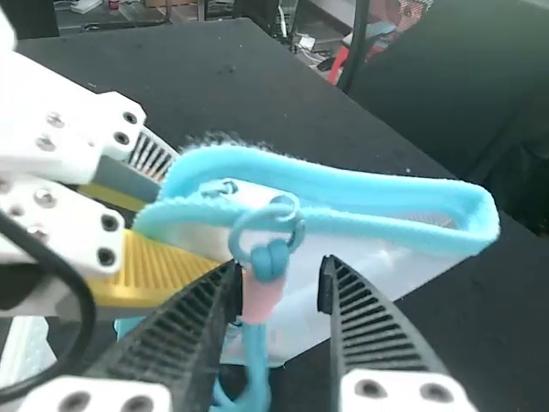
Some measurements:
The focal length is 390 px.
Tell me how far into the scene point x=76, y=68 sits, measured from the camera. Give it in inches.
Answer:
19.4 in
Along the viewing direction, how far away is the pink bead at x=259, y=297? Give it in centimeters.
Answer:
13.9 cm
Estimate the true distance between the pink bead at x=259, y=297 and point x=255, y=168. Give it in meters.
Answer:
0.047 m
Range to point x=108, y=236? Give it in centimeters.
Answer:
11.3 cm
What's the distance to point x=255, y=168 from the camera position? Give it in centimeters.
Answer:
12.4 cm
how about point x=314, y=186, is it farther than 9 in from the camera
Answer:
No
